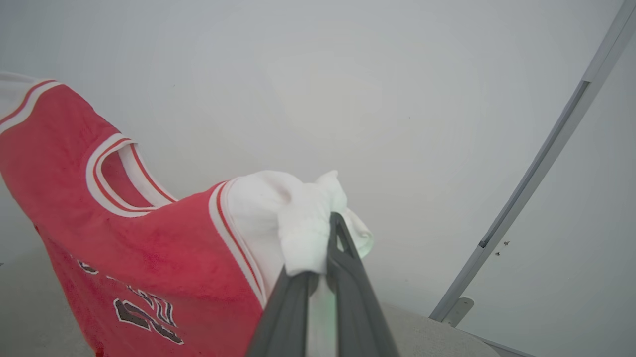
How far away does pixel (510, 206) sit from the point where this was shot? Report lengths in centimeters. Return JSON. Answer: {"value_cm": 50.3}
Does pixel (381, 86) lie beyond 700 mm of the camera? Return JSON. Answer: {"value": false}
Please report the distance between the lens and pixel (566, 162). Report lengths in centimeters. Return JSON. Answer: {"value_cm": 44.1}
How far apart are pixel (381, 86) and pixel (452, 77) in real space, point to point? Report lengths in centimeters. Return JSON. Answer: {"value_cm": 12.1}
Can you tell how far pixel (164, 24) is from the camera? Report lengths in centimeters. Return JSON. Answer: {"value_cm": 52.0}
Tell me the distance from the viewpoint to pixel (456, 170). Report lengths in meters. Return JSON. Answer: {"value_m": 0.495}
